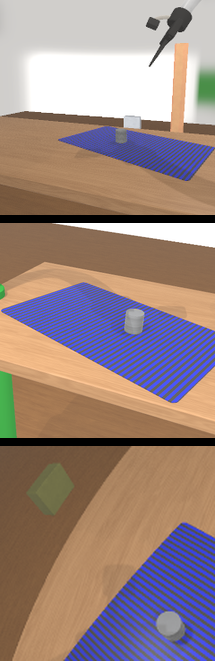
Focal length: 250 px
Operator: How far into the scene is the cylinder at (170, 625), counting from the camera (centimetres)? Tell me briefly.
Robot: It's roughly 35.9 centimeters from the lens.
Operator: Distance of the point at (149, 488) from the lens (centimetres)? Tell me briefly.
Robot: 60.3 centimeters from the camera.
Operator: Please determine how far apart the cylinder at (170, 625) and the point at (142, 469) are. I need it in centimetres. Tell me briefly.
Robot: About 44.5 centimeters, straight-line.
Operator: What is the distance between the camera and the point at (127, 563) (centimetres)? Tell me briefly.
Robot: Looks like 50.7 centimeters.
